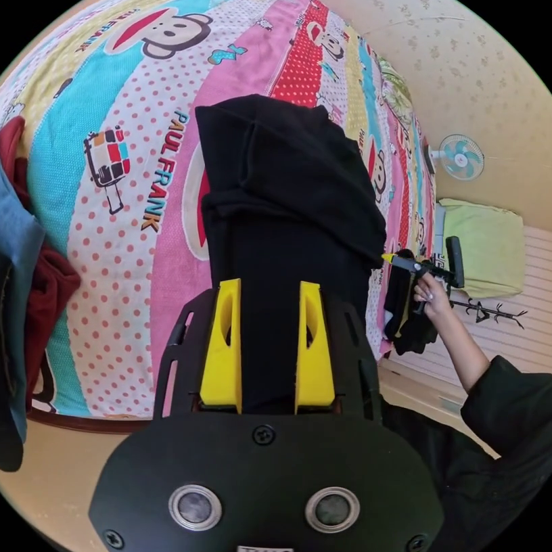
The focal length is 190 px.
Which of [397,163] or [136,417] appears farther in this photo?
[397,163]

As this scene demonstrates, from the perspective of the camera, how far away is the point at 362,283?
0.43m

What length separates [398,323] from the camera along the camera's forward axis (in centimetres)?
57.3

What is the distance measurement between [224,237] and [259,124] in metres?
0.16

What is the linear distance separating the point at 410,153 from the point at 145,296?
1222mm

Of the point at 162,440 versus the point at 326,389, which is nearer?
the point at 162,440

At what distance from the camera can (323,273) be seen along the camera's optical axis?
33.0cm

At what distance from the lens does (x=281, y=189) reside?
246 millimetres

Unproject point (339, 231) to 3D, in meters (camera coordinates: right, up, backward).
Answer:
(0.113, 0.080, -0.328)

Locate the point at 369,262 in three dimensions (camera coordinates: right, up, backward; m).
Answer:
(0.219, 0.034, -0.416)

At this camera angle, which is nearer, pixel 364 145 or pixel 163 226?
pixel 163 226

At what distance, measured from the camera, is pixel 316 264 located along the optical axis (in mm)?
319

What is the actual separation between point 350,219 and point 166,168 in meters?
0.32

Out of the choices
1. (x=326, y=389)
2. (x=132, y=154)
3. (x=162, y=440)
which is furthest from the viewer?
(x=132, y=154)

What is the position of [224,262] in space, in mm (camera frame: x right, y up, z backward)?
(-65, 17, -238)

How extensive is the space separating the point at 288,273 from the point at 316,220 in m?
0.10

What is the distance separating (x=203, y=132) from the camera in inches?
7.87

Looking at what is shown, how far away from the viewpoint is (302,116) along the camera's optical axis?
0.27 m

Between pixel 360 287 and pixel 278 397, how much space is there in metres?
0.30

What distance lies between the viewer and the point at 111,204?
0.512 feet

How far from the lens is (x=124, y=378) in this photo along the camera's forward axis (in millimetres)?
173

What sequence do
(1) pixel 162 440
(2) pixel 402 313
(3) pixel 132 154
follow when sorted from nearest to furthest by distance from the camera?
1. (1) pixel 162 440
2. (3) pixel 132 154
3. (2) pixel 402 313

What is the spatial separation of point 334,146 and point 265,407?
508 mm
